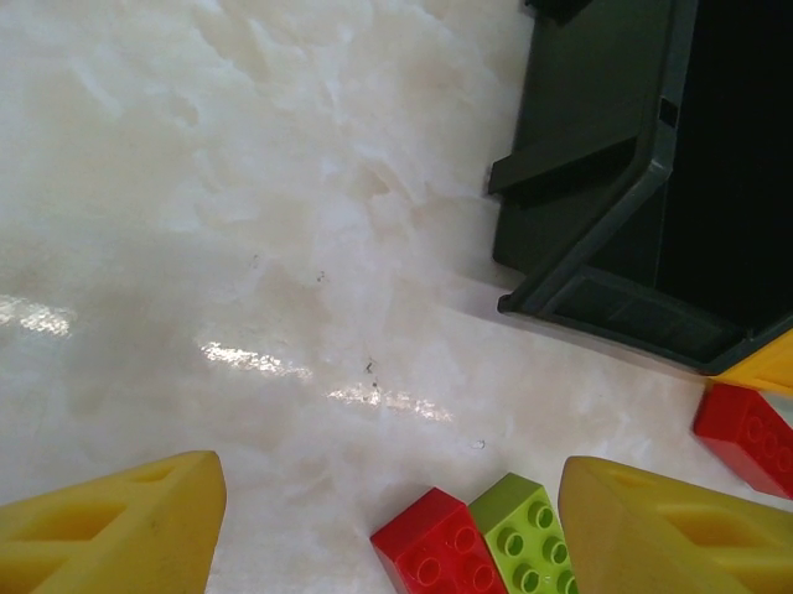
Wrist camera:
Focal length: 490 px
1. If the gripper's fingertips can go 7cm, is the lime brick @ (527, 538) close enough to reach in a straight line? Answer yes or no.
no
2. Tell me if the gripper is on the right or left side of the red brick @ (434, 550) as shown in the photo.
left
